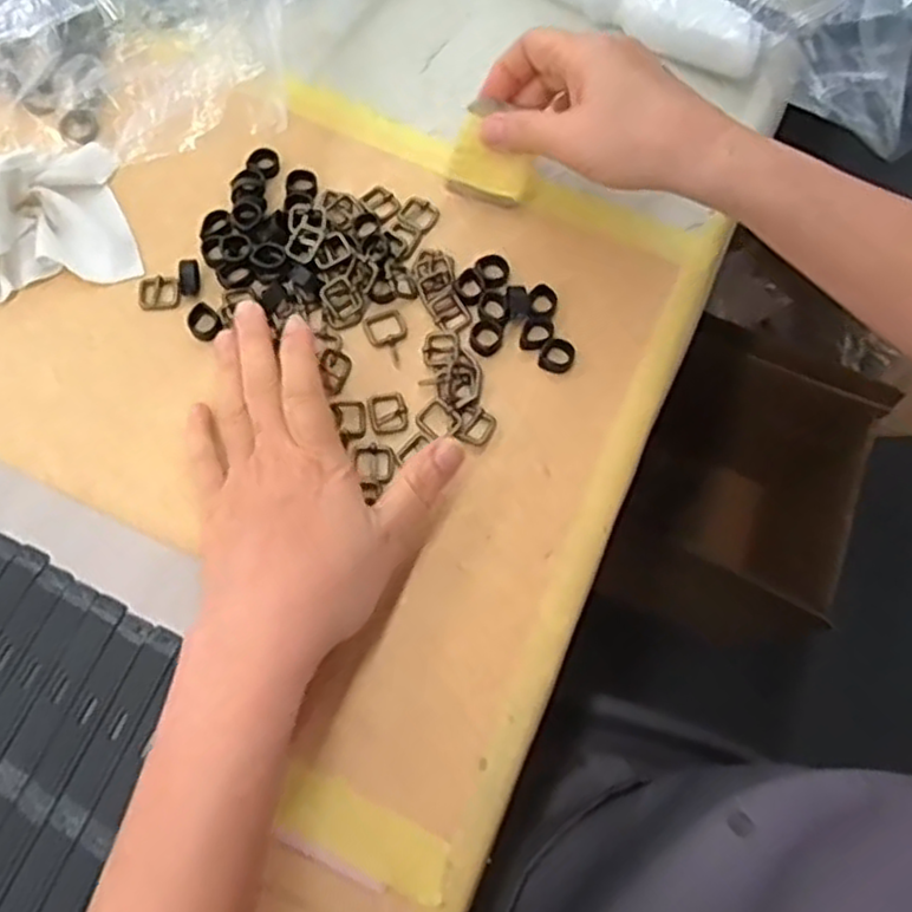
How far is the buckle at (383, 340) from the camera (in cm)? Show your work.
Opposite edges: (395, 307), (395, 366)
Real size ~ 3.2 cm
Size in the image = 366 - 307 = 59 px
Focal length ~ 830 px
Depth = focal length * real size / size in the image = 830 * 3.2 / 59 = 45.0 cm
